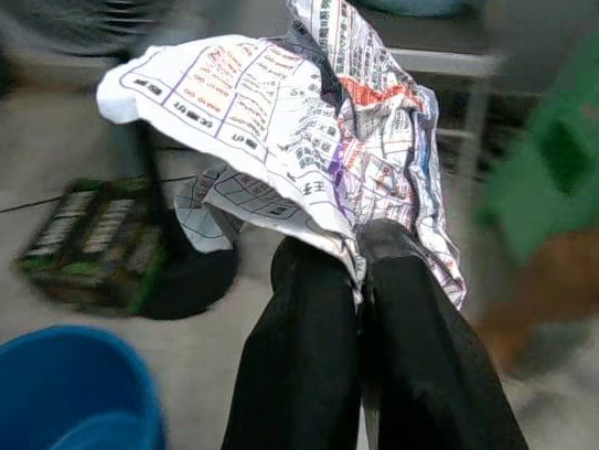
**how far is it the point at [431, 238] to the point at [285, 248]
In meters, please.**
0.046 m.

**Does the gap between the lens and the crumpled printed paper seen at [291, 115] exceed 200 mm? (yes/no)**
No.

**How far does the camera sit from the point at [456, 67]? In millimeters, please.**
865 mm.

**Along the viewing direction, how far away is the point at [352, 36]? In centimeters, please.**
10.9 cm.

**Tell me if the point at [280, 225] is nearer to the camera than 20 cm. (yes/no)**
Yes.

